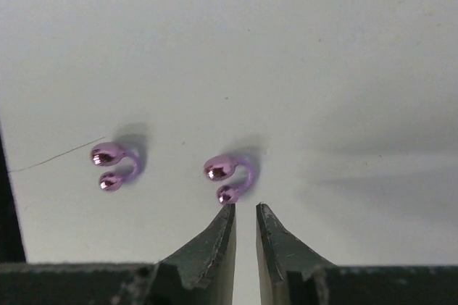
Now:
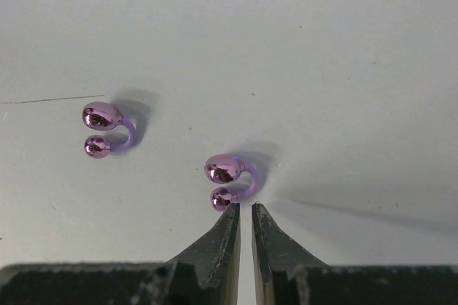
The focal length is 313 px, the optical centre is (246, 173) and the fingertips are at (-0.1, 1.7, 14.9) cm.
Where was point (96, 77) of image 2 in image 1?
[95, 123]
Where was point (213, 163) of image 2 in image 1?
[209, 165]
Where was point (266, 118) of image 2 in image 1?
[244, 115]
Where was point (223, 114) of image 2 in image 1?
[208, 123]
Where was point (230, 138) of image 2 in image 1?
[219, 141]
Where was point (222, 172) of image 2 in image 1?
[219, 170]
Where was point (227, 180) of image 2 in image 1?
[225, 176]
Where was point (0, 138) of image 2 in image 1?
[30, 198]
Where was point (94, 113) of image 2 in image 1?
[100, 152]
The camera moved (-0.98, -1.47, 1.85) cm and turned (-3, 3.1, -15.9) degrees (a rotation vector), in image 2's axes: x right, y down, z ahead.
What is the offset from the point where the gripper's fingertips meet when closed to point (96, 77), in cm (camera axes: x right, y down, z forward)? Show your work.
In image 1: (95, 123)
Lens distortion: small
With the camera's turn undone = (95, 123) rotated by (3, -3.1, 15.9) degrees = (94, 61)
Shift in y = 61 - 77 = -16 px
Pixels from centre = 61 - 173 = -112 px
Depth = (focal length * move down - pixels from centre * move ahead) / shift = (313 * (-1.47) - (-112) * 1.85) / (-16) = (-460.11 - (-207.2)) / (-16) = -252.91 / (-16) = 15.8 cm
Right of the camera = (x - centre x) * depth / focal length = (96 - 246) * 15.8 / 313 = -7.6 cm
Down from the camera = (y - centre y) * depth / focal length = (77 - 173) * 15.8 / 313 = -4.8 cm
From the fingertips = (right, down, depth) - fingertips = (-7.6, -4.8, 15.8) - (-0.1, 1.7, 14.9) = (-7.5, -6.5, 0.9) cm
Between the fingers? no
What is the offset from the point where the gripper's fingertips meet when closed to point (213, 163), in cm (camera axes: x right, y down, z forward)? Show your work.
In image 1: (209, 165)
Lens distortion: small
With the camera's turn undone = (209, 165) rotated by (3, -3.1, 15.9) degrees = (198, 136)
Shift in y = 136 - 163 = -27 px
Pixels from centre = 136 - 173 = -37 px
Depth = (focal length * move down - pixels from centre * move ahead) / shift = (313 * (-1.47) - (-37) * 1.85) / (-27) = (-460.11 - (-68.45)) / (-27) = -391.66 / (-27) = 14.5 cm
Right of the camera = (x - centre x) * depth / focal length = (213 - 246) * 14.5 / 313 = -1.5 cm
Down from the camera = (y - centre y) * depth / focal length = (163 - 173) * 14.5 / 313 = -0.5 cm
From the fingertips = (right, down, depth) - fingertips = (-1.5, -0.5, 14.5) - (-0.1, 1.7, 14.9) = (-1.4, -2.2, -0.4) cm
Between the fingers? maybe
